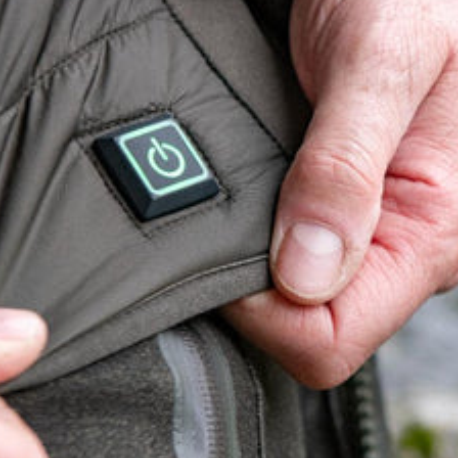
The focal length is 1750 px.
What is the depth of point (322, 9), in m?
0.537
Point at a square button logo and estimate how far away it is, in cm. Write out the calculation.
Position in the image: (156, 166)
Opposite edges: (101, 138), (209, 197)
Span in pixels = √((209 - 101)² + (197 - 138)²) = 123 px
True span ≈ 3.3 cm
Distance = focal length × true span / span in pixels = 1750 × 3.3 / 123 = 47.0 cm
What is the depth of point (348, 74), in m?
0.514
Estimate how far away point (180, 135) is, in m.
0.481
